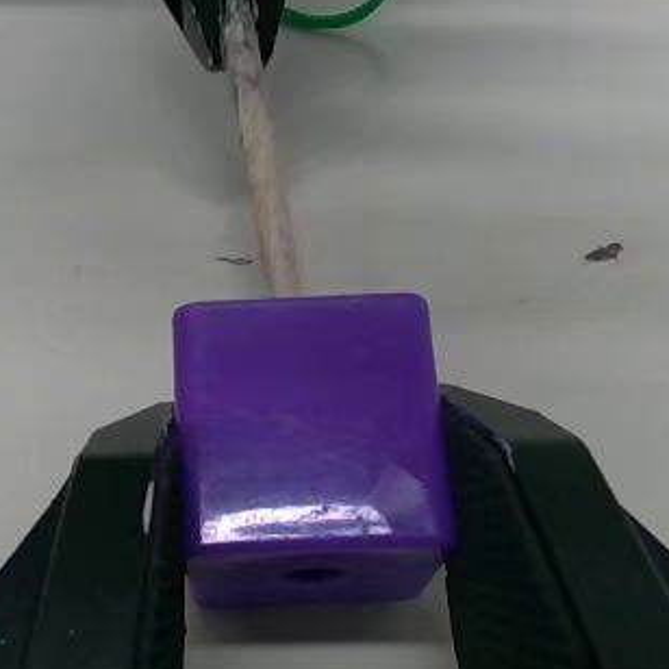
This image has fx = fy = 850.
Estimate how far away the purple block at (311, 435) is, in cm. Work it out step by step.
Physical span ≈ 3.4 cm
Opposite edges: (305, 298), (320, 602)
Apparent span = √((320 - 305)² + (602 - 298)²) = 304 px
Distance = focal length × physical span / apparent span = 850 × 3.4 / 304 = 9.5 cm
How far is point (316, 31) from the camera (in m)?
0.154
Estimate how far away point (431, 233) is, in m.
0.131
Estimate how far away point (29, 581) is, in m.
0.068
